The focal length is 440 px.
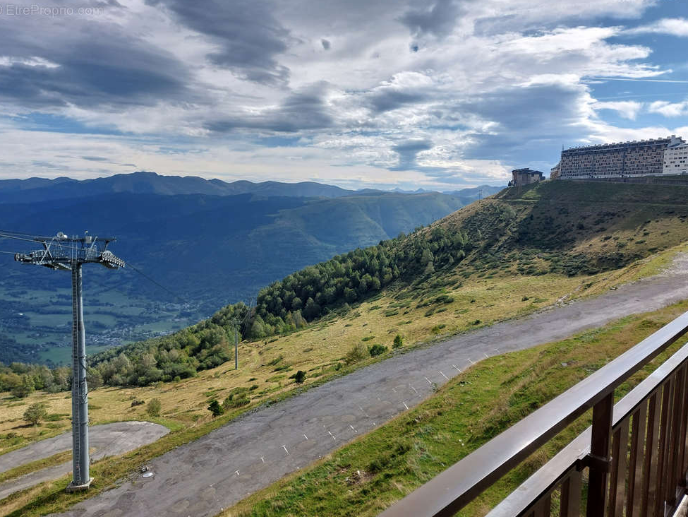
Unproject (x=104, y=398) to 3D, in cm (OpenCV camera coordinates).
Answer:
(-3523, 2074, 6544)

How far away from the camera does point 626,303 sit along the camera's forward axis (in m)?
27.2

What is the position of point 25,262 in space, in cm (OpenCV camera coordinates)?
(-1876, 27, 2646)

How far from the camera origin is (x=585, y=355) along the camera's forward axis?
1624cm

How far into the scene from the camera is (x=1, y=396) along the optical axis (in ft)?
258

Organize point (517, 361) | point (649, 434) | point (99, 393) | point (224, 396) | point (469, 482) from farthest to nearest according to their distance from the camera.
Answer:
point (99, 393), point (224, 396), point (517, 361), point (649, 434), point (469, 482)

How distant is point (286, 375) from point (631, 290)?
99.7 feet

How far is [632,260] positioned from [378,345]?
39900 millimetres

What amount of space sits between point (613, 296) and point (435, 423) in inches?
855

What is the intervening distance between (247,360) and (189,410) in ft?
88.3

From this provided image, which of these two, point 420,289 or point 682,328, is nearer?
point 682,328

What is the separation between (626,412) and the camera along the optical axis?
226 centimetres

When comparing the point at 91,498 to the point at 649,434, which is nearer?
the point at 649,434

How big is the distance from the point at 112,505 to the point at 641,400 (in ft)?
77.1

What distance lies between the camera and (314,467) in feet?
51.7

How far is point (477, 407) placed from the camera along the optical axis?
1568cm

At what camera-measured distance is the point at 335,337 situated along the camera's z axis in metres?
59.1

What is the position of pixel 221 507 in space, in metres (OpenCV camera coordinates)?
(-4.74, 9.69, 17.03)

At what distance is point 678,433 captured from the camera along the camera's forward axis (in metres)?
3.22

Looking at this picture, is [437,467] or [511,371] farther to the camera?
[511,371]

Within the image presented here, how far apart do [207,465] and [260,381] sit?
24.6 m

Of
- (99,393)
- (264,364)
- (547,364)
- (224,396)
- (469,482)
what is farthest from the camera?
(99,393)

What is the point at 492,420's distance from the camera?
549 inches
